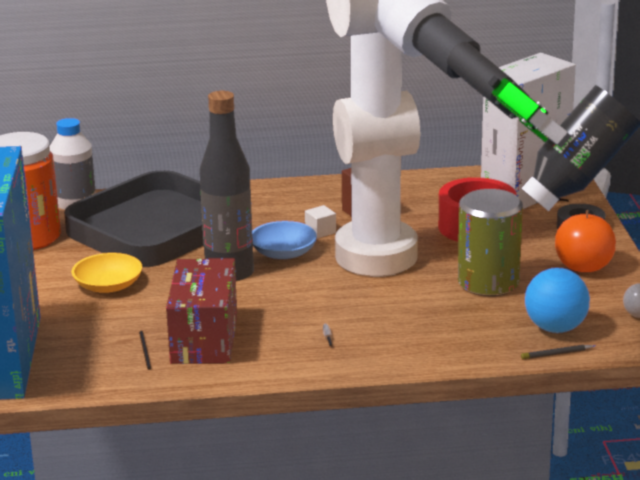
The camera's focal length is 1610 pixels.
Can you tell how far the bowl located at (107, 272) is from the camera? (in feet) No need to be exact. The bowl located at (107, 272) is at a depth of 6 feet.
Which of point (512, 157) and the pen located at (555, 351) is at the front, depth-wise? In the comparison between point (512, 157) and the pen located at (555, 351), the closer to the camera is the pen located at (555, 351).
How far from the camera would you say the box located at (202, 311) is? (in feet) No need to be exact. From where the picture was taken, the box located at (202, 311) is about 6 feet away.
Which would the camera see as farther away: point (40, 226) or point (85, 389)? Of the two, point (40, 226) and point (85, 389), the farther is point (40, 226).
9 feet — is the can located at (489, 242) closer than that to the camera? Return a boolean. True
